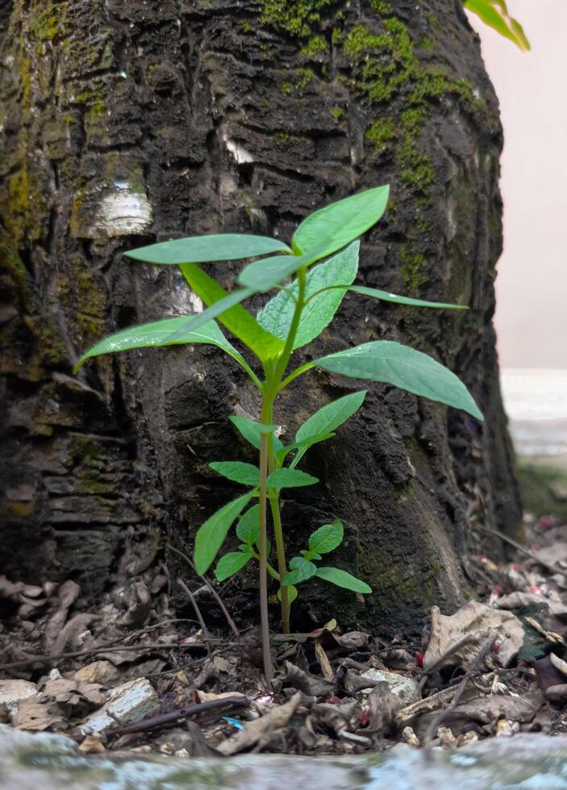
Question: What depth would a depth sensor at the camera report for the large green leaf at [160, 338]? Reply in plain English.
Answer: Estimated at 49.5 cm.

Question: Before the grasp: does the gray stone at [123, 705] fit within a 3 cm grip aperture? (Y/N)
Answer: Y.

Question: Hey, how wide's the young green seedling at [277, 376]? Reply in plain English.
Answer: About 18.7 cm, judging by the image.

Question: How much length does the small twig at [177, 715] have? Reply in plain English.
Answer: I'd guess 6.5 cm.

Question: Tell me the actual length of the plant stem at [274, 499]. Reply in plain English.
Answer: It's 19.9 cm long.

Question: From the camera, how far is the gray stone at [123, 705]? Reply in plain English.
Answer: 50.5 cm, roughly.

